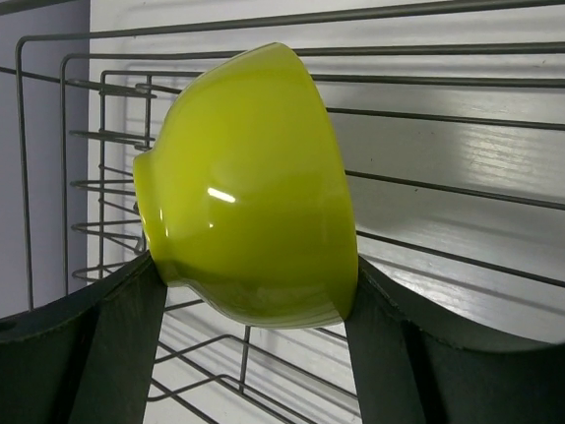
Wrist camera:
Point (520, 33) or point (198, 28): which one is nearer the camera? Reply in plain English.
The nearer one is point (520, 33).
Point (79, 148) or point (515, 102): which one is nearer the camera? Reply in plain English.
The nearer one is point (515, 102).
From this vantage point, how far off is point (159, 368)? A rough figure will do. Reply in plain English.
Looks like 35 centimeters.
What's the z-distance of point (87, 228) from the camera? A rough figure will do. Reply in plain English.
Approximately 39 centimeters.
